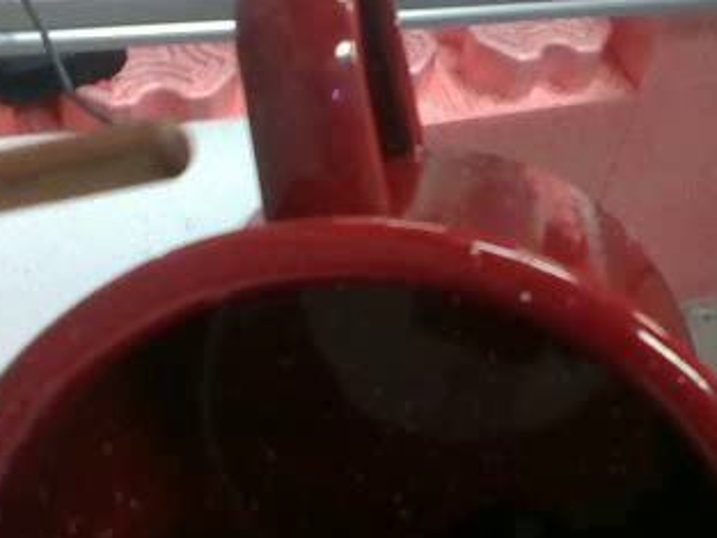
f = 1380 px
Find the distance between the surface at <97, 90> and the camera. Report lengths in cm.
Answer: 95.0 cm from the camera.
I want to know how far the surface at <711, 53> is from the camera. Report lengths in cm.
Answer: I'd estimate 109.6 cm.
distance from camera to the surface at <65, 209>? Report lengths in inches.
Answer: It's 23.8 in away.
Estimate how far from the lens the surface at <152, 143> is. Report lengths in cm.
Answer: Close to 19.3 cm.
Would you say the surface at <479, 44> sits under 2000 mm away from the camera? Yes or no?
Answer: yes
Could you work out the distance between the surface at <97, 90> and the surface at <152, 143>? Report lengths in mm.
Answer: roughly 778 mm
